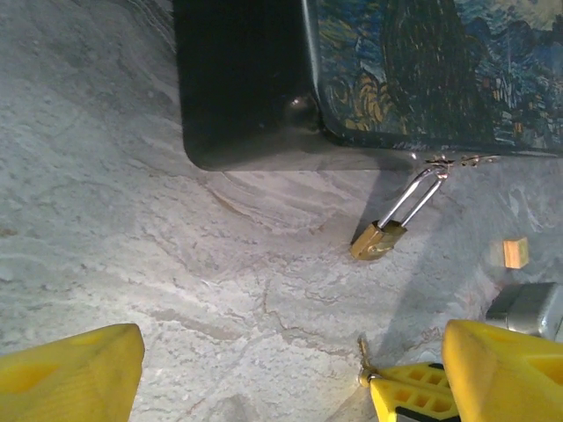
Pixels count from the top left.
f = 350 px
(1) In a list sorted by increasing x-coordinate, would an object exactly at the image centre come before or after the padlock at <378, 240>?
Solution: Before
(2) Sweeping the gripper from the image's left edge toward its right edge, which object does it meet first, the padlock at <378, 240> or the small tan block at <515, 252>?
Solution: The padlock
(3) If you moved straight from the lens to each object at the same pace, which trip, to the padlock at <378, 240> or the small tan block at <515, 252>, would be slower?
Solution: The small tan block
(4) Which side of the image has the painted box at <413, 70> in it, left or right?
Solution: Right
